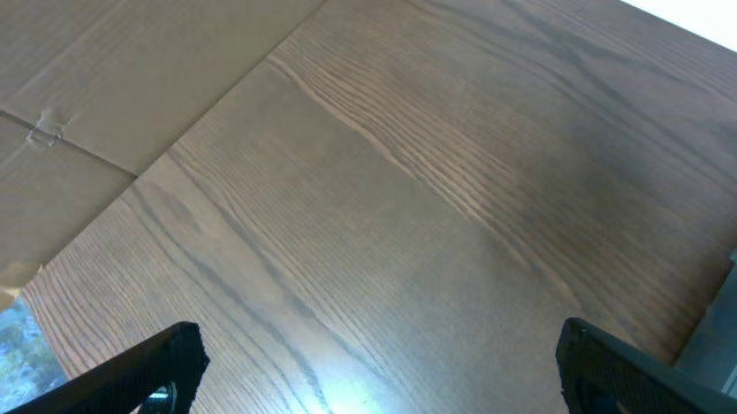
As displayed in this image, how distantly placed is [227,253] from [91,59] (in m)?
0.254

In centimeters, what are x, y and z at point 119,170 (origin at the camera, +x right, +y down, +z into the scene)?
(-33.9, -5.0, 49.8)

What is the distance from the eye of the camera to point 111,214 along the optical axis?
50.2 cm

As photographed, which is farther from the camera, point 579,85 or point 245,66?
point 245,66

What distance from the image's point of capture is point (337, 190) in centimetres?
45.5

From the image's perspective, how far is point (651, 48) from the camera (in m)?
0.443

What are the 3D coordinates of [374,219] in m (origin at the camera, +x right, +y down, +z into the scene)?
(0.004, 0.013, 0.434)

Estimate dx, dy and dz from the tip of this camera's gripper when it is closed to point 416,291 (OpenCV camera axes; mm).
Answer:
(49, 56, 305)

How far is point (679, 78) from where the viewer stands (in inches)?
16.73

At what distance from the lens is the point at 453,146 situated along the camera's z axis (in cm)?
44.6

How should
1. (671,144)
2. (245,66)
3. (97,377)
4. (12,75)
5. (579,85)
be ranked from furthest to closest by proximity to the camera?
(245,66) > (579,85) > (671,144) > (12,75) > (97,377)

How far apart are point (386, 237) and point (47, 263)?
45.8cm

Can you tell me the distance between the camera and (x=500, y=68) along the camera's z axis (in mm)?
470

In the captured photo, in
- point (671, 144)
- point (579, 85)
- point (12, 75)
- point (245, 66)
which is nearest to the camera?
point (12, 75)

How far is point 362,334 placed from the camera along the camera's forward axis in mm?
396

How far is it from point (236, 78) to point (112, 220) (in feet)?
0.848

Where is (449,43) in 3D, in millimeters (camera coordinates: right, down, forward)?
(104, -220, 496)

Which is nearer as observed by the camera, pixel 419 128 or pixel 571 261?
pixel 571 261

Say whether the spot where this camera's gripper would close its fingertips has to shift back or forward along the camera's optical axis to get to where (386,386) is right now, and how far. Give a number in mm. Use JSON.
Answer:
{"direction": "forward", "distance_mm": 280}

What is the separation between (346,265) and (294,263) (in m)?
0.062

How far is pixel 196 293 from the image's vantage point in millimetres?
444

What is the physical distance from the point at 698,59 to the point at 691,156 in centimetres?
12.8

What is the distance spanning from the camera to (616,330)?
35.6cm

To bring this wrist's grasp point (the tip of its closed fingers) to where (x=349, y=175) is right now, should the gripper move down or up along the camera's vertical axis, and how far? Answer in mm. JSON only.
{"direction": "up", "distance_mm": 73}

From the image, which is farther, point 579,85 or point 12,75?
point 579,85

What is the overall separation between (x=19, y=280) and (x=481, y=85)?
2.137ft

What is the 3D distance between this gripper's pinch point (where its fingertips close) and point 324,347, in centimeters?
32.8
